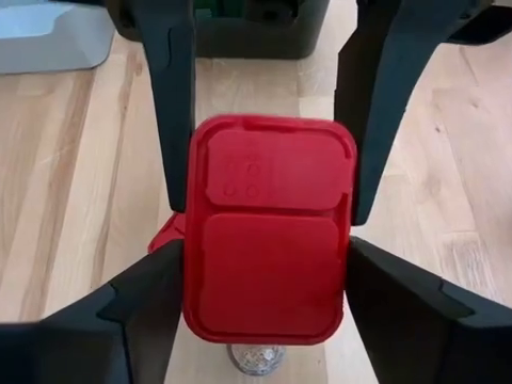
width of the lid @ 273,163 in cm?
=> Maybe 4 centimeters.
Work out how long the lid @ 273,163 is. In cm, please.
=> Roughly 6 centimeters.
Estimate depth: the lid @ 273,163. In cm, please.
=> The lid @ 273,163 sits about 9 centimeters away.
